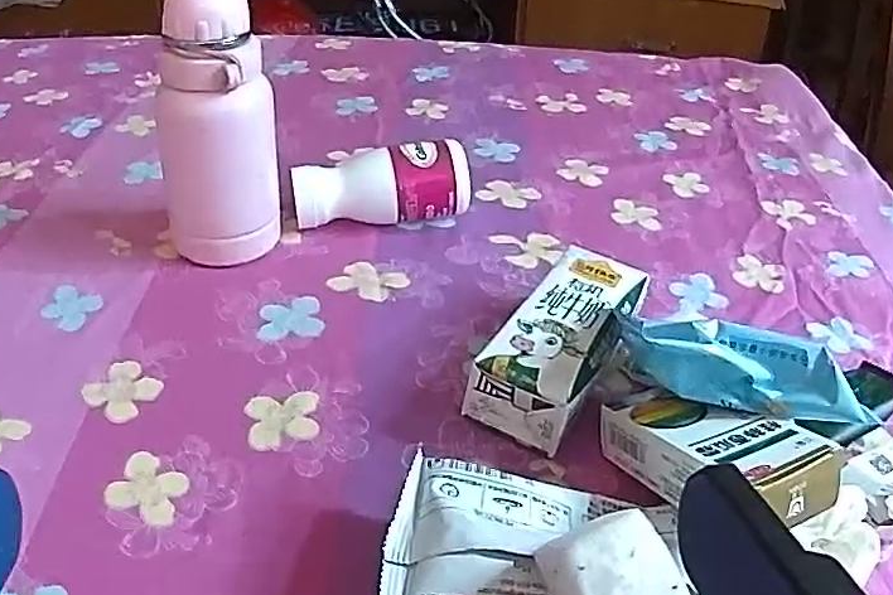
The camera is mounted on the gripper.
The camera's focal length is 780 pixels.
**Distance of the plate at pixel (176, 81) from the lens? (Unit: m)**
Not in view

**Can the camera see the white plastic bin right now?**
Nope

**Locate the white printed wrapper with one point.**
(486, 556)

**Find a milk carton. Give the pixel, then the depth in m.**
(555, 348), 0.335 m

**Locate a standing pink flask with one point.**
(217, 127)

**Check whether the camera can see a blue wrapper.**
Yep

